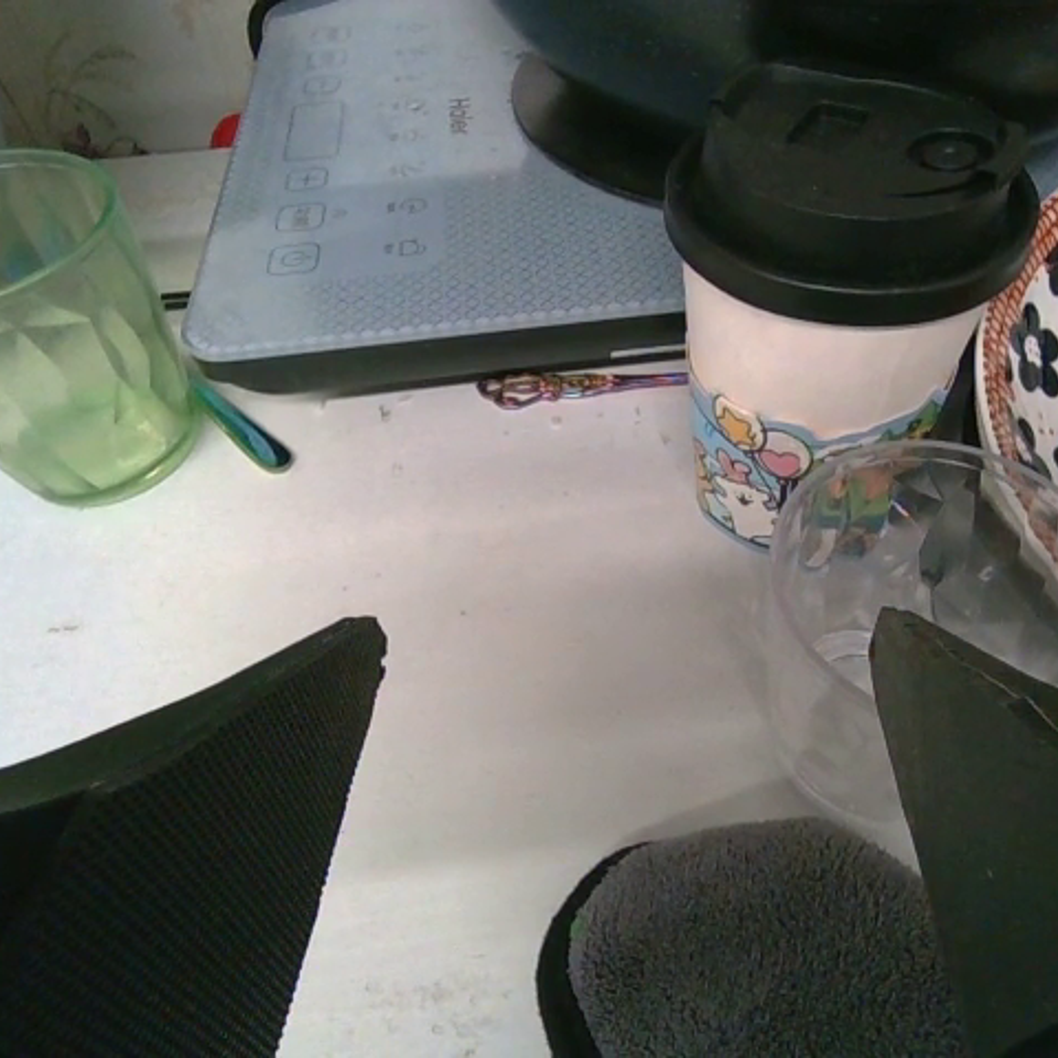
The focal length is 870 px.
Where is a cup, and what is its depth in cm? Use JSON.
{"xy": [49, 362], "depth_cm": 24.4}
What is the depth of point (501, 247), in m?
0.30
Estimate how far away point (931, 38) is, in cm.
21.7
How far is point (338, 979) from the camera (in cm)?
20.3
